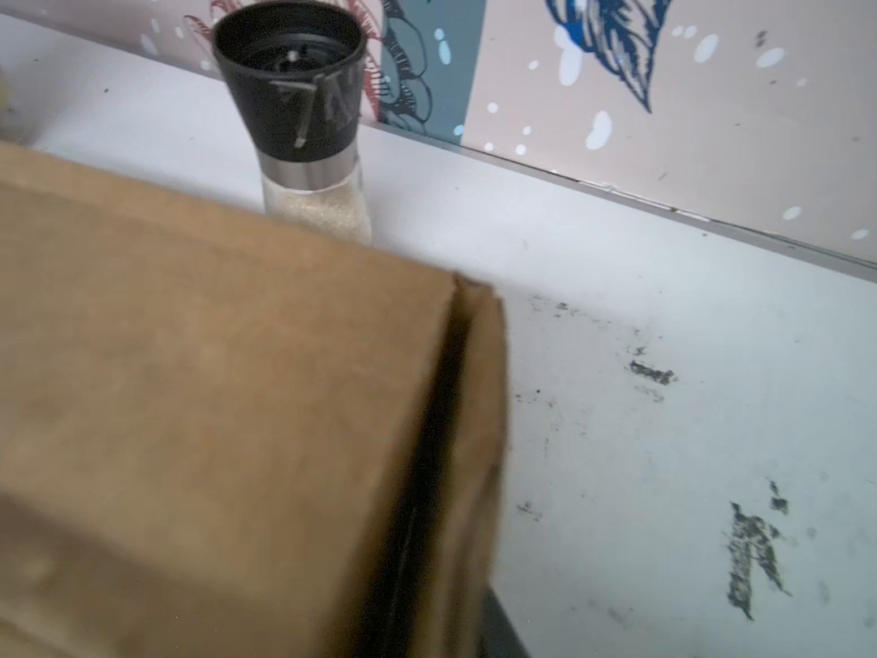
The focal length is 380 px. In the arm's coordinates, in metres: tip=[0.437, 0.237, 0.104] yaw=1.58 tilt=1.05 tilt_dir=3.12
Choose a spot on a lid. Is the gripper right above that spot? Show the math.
Lid: at (286, 48)
Where the gripper would land: (381, 576)
Error right in the picture ~ -0.046 m
Error up in the picture ~ 0.174 m
Picture right, in the arm's axes = (cos(yaw), sin(yaw)) = (cos(1.58), sin(1.58)) = (-0.009, 1.000)
Picture up, in the arm's axes = (-sin(yaw), cos(yaw)) = (-1.000, -0.009)
Move = error right * picture right + error up * picture up = -0.046 * (-0.009, 1.000) + 0.174 * (-1.000, -0.009) = (-0.174, -0.048) m
Target = tip + move = (0.437, 0.237) + (-0.174, -0.048) = (0.263, 0.189) m
Length of the move = sqrt((-0.174)**2 + (-0.048)**2) = 0.180 m
Lined up (within 0.02 m)? 0.180 >= 0.02, so no
